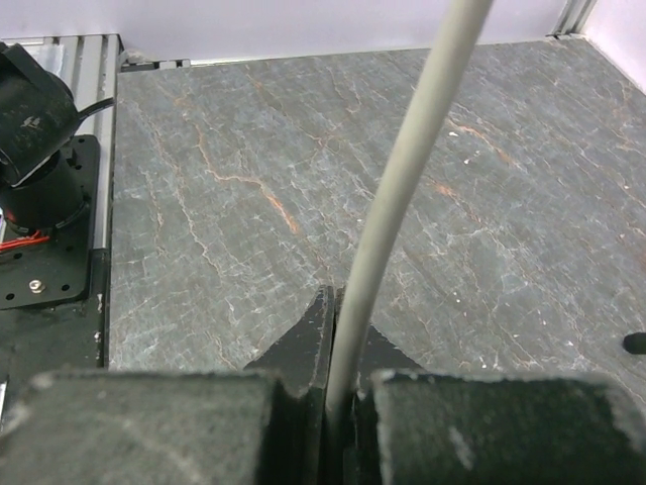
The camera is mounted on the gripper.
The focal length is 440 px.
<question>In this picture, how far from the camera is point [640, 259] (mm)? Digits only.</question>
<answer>424</answer>
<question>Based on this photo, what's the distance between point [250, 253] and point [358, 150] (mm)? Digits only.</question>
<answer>180</answer>
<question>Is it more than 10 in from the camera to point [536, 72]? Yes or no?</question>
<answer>Yes</answer>
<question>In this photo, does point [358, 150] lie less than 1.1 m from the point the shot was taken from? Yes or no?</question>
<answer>Yes</answer>
